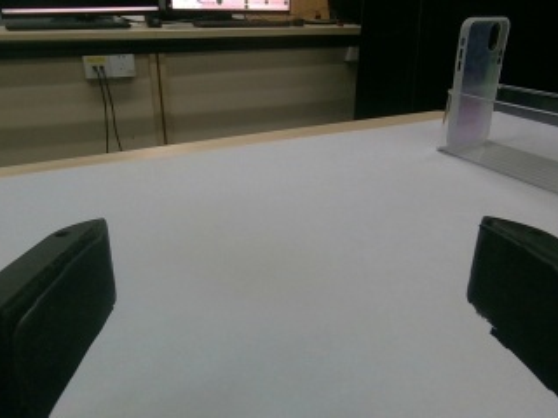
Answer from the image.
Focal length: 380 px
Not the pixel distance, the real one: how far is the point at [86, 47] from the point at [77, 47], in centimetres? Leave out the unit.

2.7

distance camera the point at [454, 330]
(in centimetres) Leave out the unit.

22.0

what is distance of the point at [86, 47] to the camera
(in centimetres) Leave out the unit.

123.5

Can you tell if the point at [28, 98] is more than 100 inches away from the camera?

no

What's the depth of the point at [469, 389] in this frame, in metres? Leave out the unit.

0.187

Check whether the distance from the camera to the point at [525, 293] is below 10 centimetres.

yes

